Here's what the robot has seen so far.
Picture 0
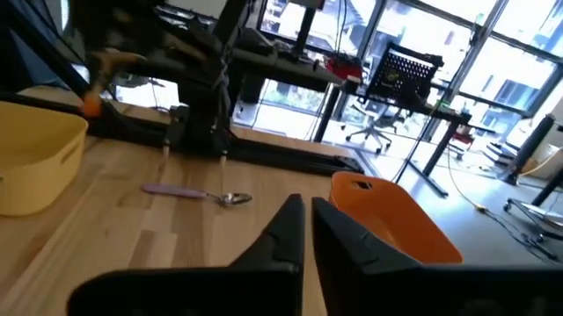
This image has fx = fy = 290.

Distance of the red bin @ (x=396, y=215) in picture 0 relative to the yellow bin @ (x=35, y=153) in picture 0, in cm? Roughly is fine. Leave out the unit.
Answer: 58
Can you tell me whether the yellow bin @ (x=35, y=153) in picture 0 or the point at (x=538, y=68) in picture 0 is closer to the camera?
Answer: yellow bin @ (x=35, y=153) in picture 0
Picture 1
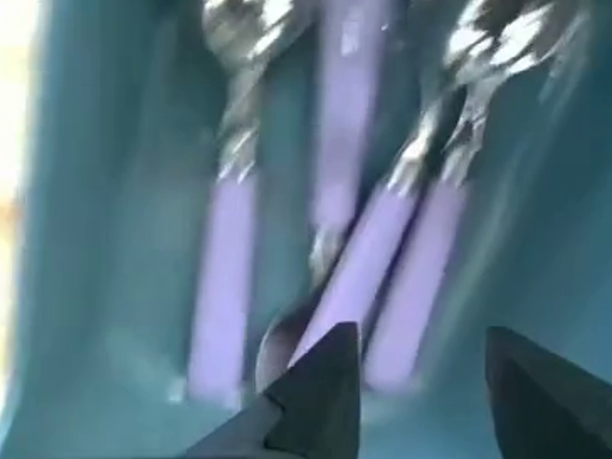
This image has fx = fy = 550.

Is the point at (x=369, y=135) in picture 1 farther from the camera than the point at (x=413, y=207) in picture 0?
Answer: no
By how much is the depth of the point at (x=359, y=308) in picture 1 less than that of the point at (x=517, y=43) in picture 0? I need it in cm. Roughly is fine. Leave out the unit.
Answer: 363
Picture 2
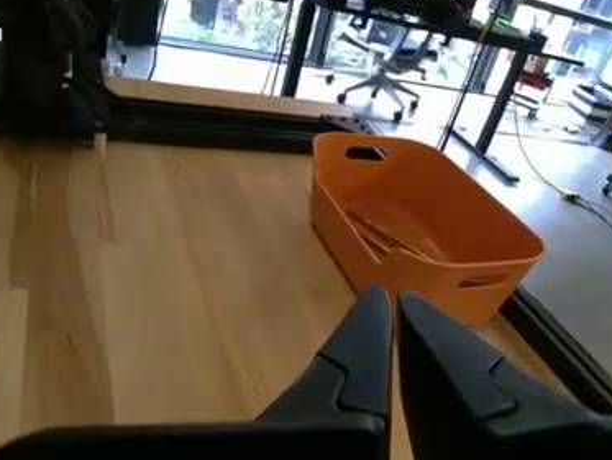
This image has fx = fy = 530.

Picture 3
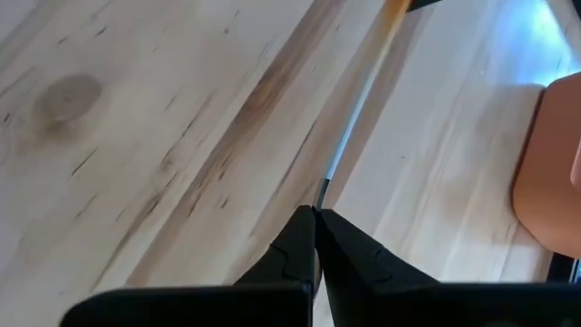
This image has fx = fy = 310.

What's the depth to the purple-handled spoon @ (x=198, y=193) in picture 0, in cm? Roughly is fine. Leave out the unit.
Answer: 45
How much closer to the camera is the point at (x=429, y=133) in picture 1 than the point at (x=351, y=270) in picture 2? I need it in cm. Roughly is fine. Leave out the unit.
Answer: 28
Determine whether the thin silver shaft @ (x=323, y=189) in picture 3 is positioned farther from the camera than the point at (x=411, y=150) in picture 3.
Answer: no
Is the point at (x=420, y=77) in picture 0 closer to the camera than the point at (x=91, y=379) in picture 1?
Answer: no
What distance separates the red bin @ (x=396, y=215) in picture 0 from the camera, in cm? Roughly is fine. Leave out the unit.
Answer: 50
